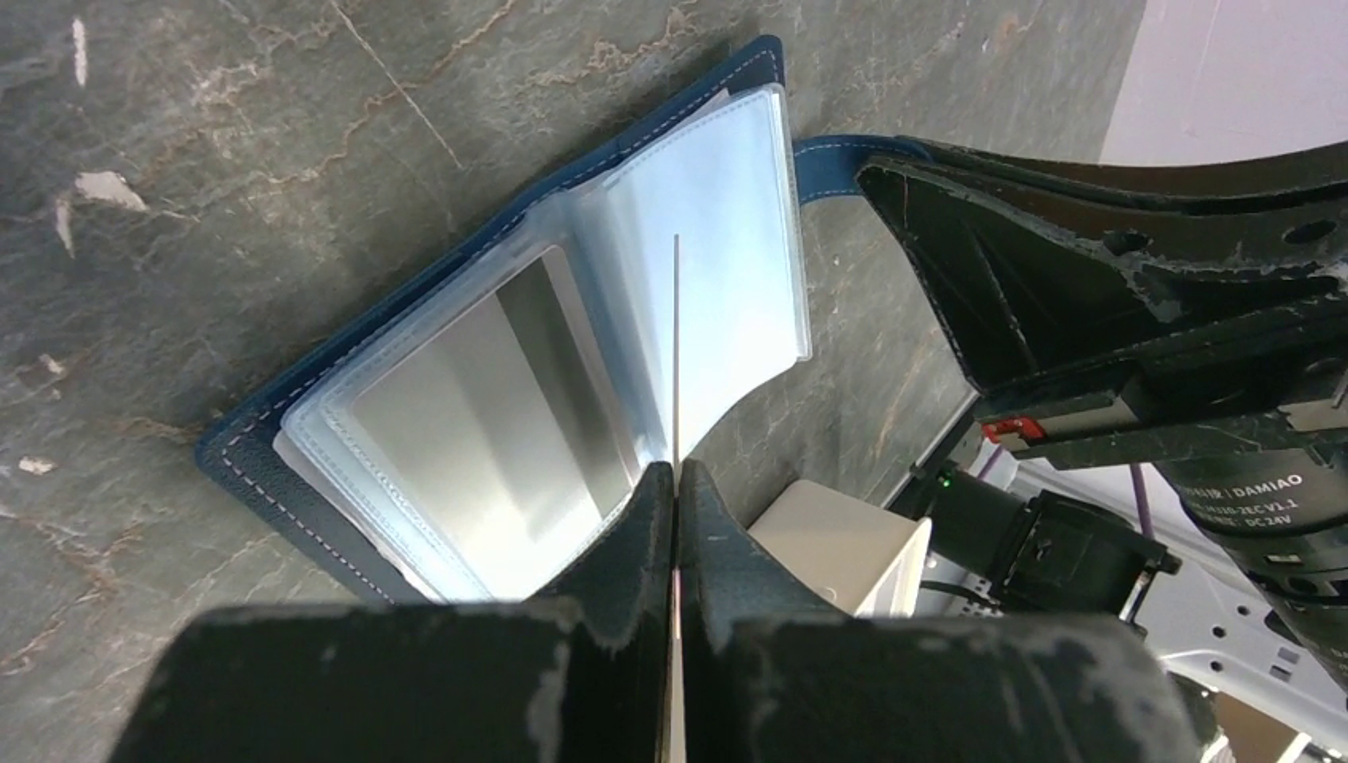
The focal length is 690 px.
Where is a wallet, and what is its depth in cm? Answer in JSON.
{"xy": [442, 452], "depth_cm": 14.3}
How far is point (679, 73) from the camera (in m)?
0.166
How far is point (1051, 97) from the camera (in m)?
0.390
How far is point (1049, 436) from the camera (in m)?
0.192
